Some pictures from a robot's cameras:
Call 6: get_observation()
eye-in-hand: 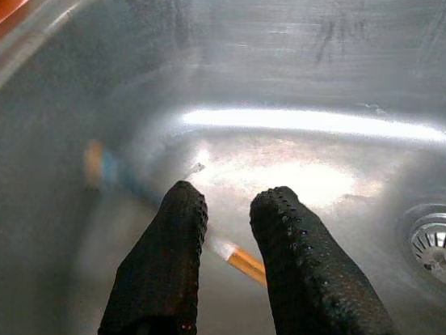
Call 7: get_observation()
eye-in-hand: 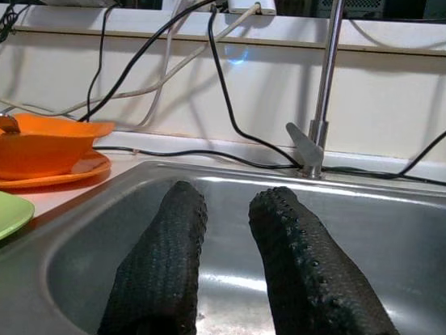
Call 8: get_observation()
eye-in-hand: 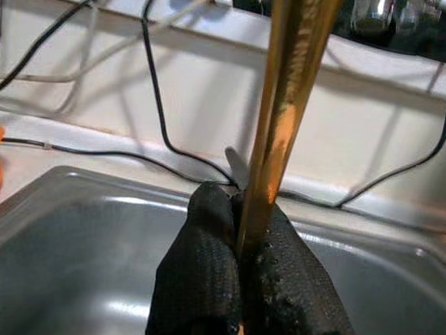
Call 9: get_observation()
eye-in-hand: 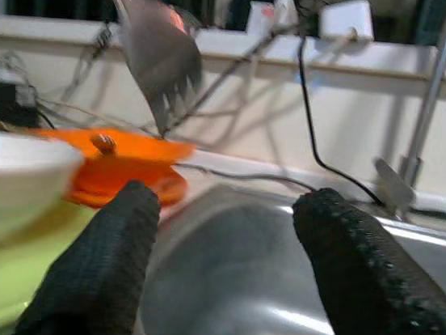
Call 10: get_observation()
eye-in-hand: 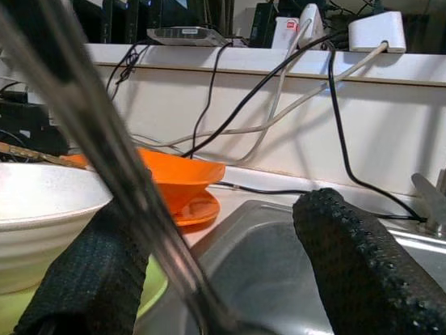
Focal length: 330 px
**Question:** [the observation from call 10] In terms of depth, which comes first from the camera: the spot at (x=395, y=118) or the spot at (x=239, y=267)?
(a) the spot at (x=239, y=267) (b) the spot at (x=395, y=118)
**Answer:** (a)

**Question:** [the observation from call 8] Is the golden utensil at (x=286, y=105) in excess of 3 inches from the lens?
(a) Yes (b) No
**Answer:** (b)

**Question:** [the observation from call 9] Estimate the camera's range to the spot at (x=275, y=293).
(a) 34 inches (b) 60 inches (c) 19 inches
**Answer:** (c)

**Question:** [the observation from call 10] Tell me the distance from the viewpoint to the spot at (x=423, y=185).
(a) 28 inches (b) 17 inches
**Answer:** (b)

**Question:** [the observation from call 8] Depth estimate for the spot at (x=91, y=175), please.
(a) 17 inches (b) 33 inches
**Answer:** (a)

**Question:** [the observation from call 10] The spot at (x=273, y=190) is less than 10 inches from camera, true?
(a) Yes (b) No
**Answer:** (b)

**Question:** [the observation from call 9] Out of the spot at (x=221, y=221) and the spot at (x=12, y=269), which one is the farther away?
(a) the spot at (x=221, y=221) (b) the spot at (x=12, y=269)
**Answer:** (a)

